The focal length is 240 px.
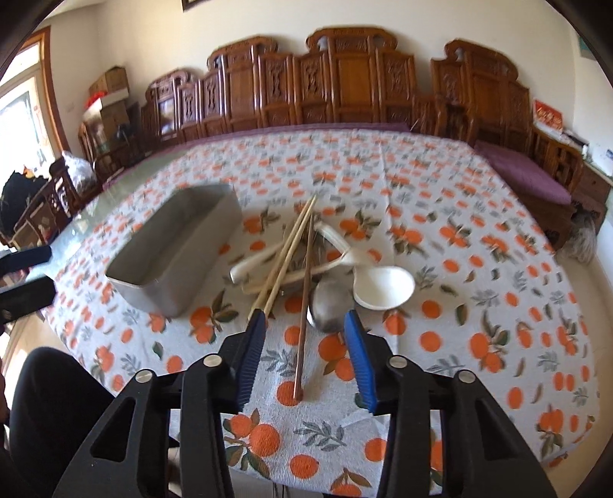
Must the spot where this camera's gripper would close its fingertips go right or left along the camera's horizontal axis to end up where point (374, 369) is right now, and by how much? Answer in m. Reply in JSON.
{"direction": "right", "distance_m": 0.023}

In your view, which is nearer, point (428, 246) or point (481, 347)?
point (481, 347)

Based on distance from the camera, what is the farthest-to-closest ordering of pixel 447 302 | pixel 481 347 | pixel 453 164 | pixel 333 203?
pixel 453 164 > pixel 333 203 > pixel 447 302 > pixel 481 347

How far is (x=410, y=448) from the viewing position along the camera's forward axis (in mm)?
39

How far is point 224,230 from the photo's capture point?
0.995 feet

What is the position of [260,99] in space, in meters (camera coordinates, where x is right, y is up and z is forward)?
(-0.275, 0.984, 1.202)

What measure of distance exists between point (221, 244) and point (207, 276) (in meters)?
0.050

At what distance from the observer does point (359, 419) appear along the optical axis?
0.142 meters

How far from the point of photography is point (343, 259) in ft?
0.772

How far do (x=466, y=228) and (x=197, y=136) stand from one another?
5.742ft

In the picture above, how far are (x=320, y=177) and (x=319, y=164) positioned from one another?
0.219ft

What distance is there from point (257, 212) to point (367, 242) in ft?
0.579

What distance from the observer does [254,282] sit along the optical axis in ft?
0.814

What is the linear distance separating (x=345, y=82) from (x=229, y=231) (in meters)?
1.239

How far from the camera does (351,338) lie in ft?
0.340

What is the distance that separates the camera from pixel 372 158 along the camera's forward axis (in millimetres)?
475

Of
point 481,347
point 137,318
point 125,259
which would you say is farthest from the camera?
point 125,259

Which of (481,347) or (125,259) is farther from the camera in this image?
(125,259)

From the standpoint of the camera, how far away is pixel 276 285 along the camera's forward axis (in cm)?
22.8

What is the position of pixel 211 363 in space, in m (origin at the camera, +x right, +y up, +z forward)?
(-0.033, -0.037, 0.073)

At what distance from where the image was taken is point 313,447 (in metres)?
0.130

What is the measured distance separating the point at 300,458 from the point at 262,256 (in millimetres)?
192

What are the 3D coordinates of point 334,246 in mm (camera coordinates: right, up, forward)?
(35, 15, 280)

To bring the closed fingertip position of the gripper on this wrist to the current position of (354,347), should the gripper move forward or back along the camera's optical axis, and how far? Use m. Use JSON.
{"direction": "back", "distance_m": 0.033}

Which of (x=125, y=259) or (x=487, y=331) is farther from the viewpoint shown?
(x=125, y=259)

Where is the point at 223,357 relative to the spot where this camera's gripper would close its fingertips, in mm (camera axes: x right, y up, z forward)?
(-32, -1, -49)

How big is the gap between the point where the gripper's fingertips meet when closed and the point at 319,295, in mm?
84
